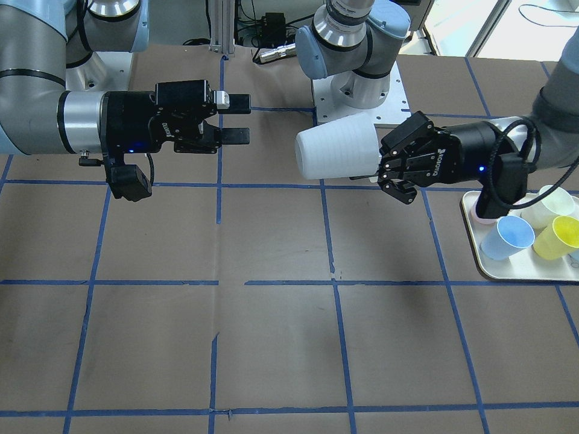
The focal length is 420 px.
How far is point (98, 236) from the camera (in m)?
0.896
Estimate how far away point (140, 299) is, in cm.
83.0
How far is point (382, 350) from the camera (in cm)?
80.2
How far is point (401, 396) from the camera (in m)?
0.761
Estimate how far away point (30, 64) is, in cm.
48.7
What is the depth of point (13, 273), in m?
0.842
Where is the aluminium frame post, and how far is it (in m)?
(221, 12), 1.090 m
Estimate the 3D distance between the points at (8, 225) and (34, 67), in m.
0.523
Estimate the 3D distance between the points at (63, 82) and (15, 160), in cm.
55.4
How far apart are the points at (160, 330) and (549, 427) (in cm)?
72.1
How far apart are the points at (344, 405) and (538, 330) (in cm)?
43.0
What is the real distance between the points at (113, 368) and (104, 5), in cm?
72.5
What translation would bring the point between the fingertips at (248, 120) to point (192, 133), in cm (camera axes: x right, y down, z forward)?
-7.0, 1.5, 0.6
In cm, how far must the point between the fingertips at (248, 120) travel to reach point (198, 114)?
7.4
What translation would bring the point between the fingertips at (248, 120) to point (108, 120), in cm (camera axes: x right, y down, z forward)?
-16.1, 0.9, -3.9
